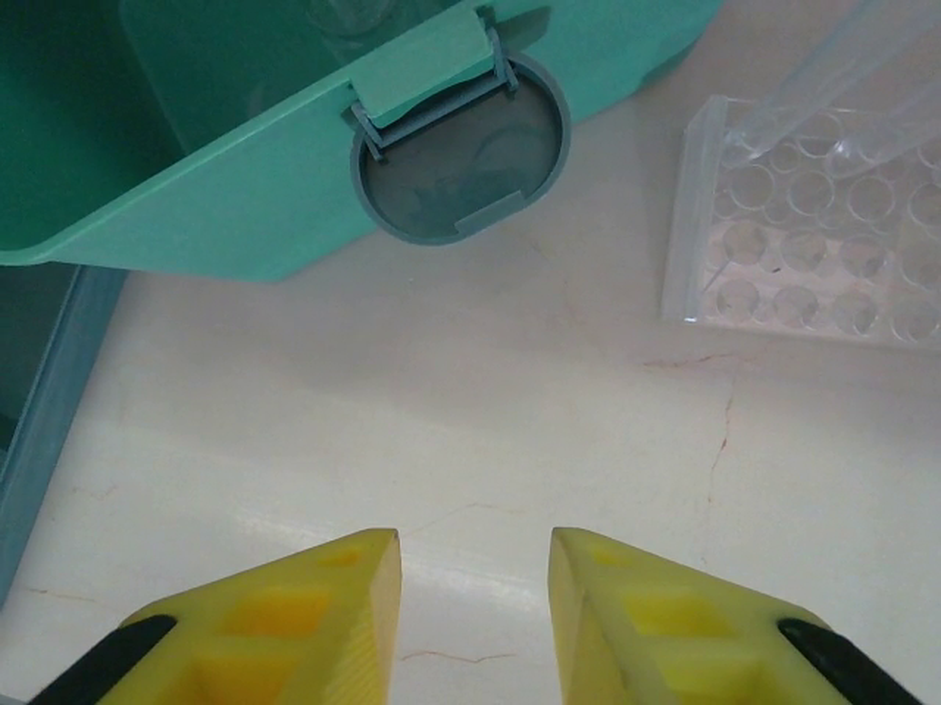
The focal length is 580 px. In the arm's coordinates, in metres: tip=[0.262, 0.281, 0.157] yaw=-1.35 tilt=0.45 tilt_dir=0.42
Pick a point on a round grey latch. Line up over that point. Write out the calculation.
Round grey latch: pixel (485, 160)
Going straight down, the gripper lands at: (507, 426)
Offset right in the picture ≈ -0.001 m
Offset up in the picture ≈ 0.076 m
Picture right, in the arm's axes = (cos(yaw), sin(yaw)) = (cos(-1.35), sin(-1.35)) = (0.219, -0.976)
Picture up, in the arm's axes = (-sin(yaw), cos(yaw)) = (0.976, 0.219)
Move = offset right · picture right + offset up · picture up = -0.001 · (0.219, -0.976) + 0.076 · (0.976, 0.219) = (0.074, 0.018) m
New position = tip + move = (0.262, 0.281) + (0.074, 0.018) = (0.336, 0.299) m
Length of the move = √(0.074² + 0.018²) = 0.076 m
Lined up already (within 0.02 m)? 0.076 ≥ 0.02, so no
